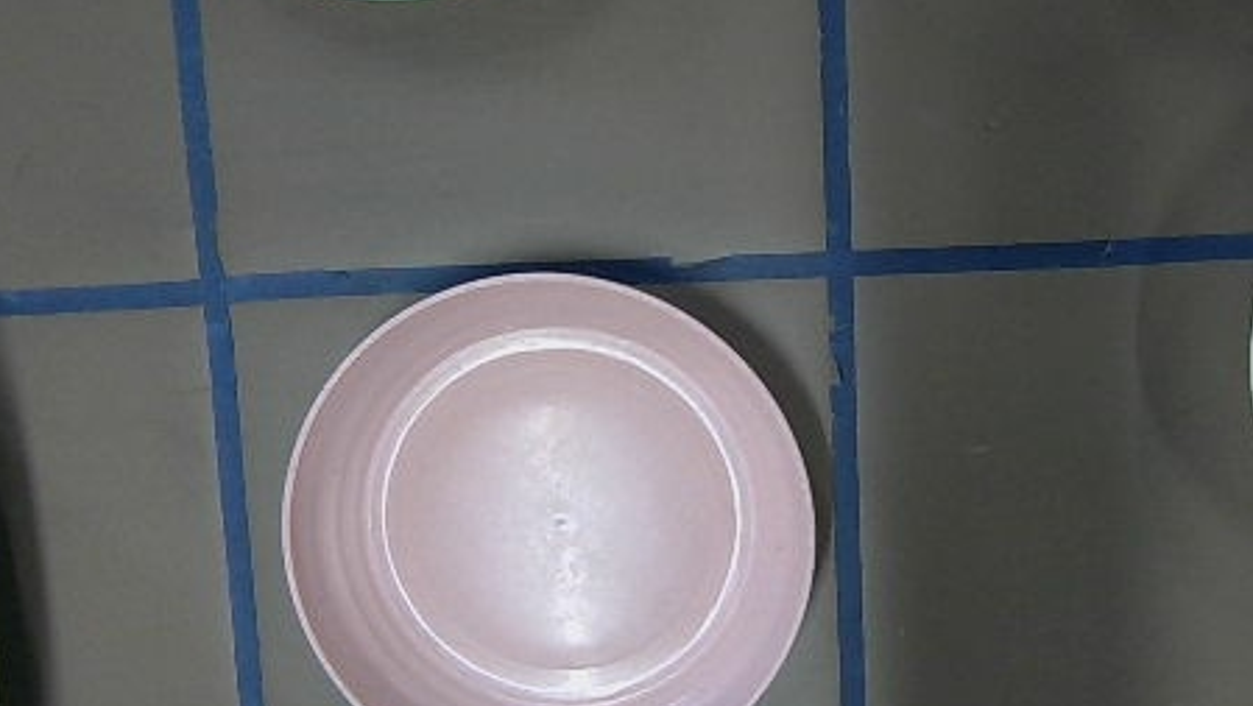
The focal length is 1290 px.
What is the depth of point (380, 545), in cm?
51.2
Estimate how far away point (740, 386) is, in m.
0.495
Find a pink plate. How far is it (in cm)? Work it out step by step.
Position in the image: (551, 506)
Opposite edges: (286, 532), (813, 532)
Size in the image = 813 - 286 = 527 px
Physical size ~ 20.6 cm
Depth = focal length * physical size / size in the image = 1290 * 20.6 / 527 = 50.4 cm
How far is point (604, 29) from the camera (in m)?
0.485
